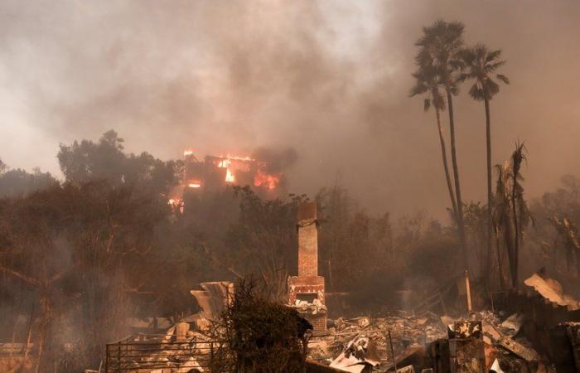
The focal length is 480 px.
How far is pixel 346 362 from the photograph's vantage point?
11.7m

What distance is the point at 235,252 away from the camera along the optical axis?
3453 cm

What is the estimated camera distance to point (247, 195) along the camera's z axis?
3781cm

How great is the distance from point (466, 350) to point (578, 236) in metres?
20.3

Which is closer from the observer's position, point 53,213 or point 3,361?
point 3,361

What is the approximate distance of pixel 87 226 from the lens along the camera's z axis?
80.3 feet

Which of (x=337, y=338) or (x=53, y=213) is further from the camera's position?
(x=53, y=213)

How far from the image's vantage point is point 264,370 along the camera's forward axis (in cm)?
840

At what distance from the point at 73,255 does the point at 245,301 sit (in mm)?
15609

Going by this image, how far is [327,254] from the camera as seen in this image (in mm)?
32500

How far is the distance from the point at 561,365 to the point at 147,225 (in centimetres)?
2411

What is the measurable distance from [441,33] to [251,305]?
29.5 metres

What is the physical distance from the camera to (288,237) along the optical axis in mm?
29344

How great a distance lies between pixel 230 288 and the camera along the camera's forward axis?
70.2 ft

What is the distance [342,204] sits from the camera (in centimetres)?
4362

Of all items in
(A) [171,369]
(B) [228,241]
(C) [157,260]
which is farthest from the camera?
(B) [228,241]

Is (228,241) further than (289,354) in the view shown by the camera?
Yes

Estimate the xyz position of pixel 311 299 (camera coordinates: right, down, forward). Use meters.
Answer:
(0.89, 4.58, 19.48)

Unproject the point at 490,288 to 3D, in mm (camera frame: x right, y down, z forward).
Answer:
(11061, 5611, 26609)

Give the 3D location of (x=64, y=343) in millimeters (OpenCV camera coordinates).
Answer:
(-8904, 6192, 18984)

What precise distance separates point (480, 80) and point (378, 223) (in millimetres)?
13487

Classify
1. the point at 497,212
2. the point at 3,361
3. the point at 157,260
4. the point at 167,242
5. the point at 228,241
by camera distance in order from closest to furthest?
the point at 3,361, the point at 497,212, the point at 157,260, the point at 228,241, the point at 167,242

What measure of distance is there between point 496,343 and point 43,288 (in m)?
17.7
